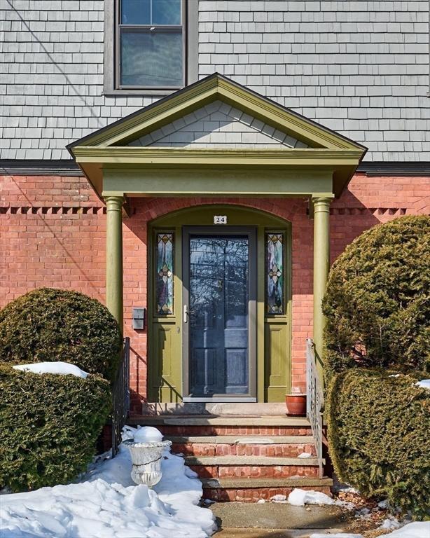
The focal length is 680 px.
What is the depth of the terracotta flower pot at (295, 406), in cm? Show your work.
Edge pixels: (295, 394), (295, 416)
Actual span ≈ 26.1 cm
Apparent span = 416 - 394 = 22 px
Depth = focal length × actual span / apparent span = 680 × 26.1 / 22 = 806.7 cm
